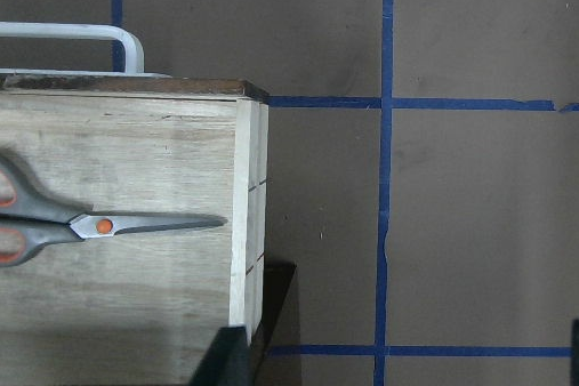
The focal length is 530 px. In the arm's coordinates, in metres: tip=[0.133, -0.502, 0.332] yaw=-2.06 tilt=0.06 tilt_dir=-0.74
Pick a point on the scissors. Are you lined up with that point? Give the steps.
Scissors: at (35, 222)
Where the gripper would land: (378, 186)
Gap right in the image ≈ -0.238 m
Gap up in the image ≈ -0.001 m
Image right, in the arm's axes = (cos(yaw), sin(yaw)) = (cos(-2.06), sin(-2.06)) = (-0.470, -0.883)
Image up, in the arm's axes = (-sin(yaw), cos(yaw)) = (0.883, -0.470)
Move = gap right · image right + gap up · image up = -0.238 · (-0.470, -0.883) + (-0.001) · (0.883, -0.470) = (0.111, 0.211) m
Target = tip + move = (0.133, -0.502) + (0.111, 0.211) = (0.244, -0.291) m
Length of the move = √(0.111² + 0.211²) = 0.238 m
Lined up (within 0.02 m)? 0.238 ≥ 0.02, so no
